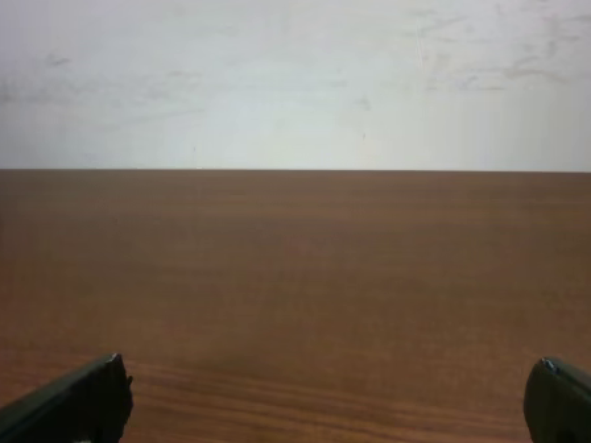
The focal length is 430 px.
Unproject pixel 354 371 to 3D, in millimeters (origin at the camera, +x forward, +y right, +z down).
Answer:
(306, 43, 108)

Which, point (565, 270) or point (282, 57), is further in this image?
point (282, 57)

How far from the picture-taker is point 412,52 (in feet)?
1.754

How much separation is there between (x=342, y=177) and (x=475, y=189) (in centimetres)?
18.2

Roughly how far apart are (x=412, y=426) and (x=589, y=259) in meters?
0.258

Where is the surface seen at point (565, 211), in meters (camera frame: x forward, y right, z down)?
(0.465, 0.309, -0.011)

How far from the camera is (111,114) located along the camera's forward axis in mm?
687

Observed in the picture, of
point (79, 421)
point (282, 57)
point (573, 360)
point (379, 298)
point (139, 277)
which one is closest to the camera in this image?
point (79, 421)

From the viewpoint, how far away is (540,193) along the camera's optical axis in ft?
1.669

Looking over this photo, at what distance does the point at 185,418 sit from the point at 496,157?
503mm

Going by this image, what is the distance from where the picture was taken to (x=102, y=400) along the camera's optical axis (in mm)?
87

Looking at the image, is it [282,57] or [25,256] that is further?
[282,57]

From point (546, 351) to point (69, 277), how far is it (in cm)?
44.7

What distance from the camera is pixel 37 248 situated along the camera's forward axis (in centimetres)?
52.3

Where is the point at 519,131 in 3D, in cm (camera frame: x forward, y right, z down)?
(54.8, 29.9, -12.1)

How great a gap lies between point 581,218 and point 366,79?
31.2 cm

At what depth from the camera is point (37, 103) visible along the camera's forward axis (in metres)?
0.711

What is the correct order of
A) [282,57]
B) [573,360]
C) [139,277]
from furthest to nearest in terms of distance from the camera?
[282,57] > [139,277] > [573,360]

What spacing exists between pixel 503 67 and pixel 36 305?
1.911 ft

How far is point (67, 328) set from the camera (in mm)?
388

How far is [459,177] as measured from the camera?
1.871 feet

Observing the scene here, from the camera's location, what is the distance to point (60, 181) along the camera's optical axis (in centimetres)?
71.0

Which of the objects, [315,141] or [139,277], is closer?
[139,277]
